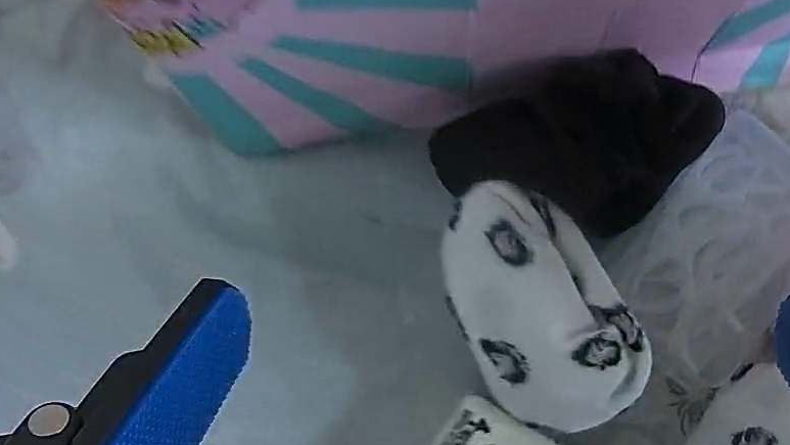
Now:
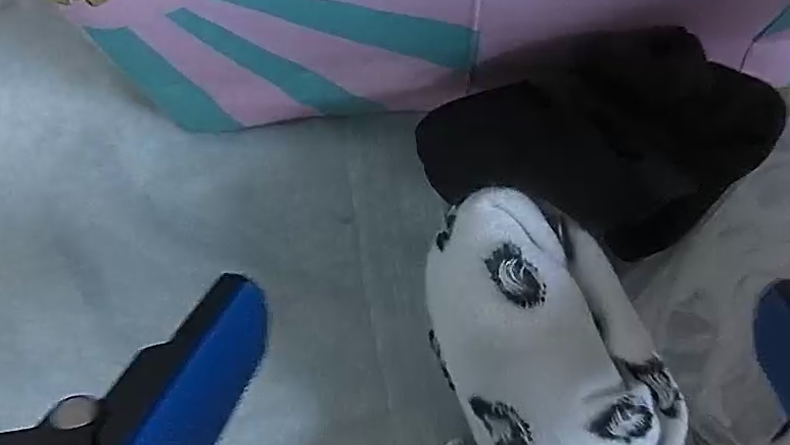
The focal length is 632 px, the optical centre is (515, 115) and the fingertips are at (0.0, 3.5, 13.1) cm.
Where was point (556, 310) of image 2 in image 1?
[542, 268]
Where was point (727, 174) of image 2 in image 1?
[678, 163]
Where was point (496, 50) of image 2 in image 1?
[487, 72]
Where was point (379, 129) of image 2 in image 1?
[398, 144]
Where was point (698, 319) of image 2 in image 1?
[669, 285]
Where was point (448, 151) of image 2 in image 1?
[453, 157]
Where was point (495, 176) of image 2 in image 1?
[491, 172]
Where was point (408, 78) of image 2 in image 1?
[418, 100]
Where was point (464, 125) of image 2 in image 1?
[465, 136]
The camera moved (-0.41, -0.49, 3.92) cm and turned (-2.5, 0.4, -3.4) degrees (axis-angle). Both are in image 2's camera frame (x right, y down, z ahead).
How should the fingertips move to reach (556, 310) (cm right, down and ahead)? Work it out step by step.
In image 1: (542, 268)
Lens distortion: small
Corrected for the turn = (542, 268) rotated by (2.5, -0.4, 3.4) degrees = (529, 240)
Disparity in y = 240 − 310 = -70 px
Pixels from centre = 240 − 115 = 125 px
Depth = (focal length × move down − pixels from centre × move ahead) ÷ disparity = (632 × (-0.49) − 125 × 3.92) ÷ (-70) = (-309.68 − 490) ÷ (-70) = -799.68 ÷ (-70) = 11.4 cm
Right of the camera ≈ 0.8 cm
Down from the camera ≈ 3.7 cm
From the fingertips = (right, down, depth) − fingertips = (0.8, 3.7, 11.4) − (0.0, 3.5, 13.1) = (0.8, 0.2, -1.7) cm
Would closing now pinch that exact spot? yes
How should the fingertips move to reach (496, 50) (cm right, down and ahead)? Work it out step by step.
In image 1: (487, 72)
Lens distortion: small
Corrected for the turn = (487, 72) rotated by (2.5, -0.4, 3.4) degrees = (486, 42)
Disparity in x = 486 − 496 = -10 px
Pixels from centre = 486 − 515 = -29 px
Depth = (focal length × move right − pixels from centre × move ahead) ÷ disparity = (632 × (-0.41) − (-29) × 3.92) ÷ (-10) = (-259.12 − (-113.68)) ÷ (-10) = -145.44 ÷ (-10) = 14.5 cm
Right of the camera = (x − centre x) × depth ÷ focal length = (496 − 515) × 14.5 ÷ 632 = -0.4 cm
Down from the camera = (y − centre y) × depth ÷ focal length = (50 − 115) × 14.5 ÷ 632 = -1.5 cm
From the fingertips = (right, down, depth) − fingertips = (-0.4, -1.5, 14.5) − (0.0, 3.5, 13.1) = (-0.4, -5.0, 1.4) cm
Would closing now pinch that exact spot? no
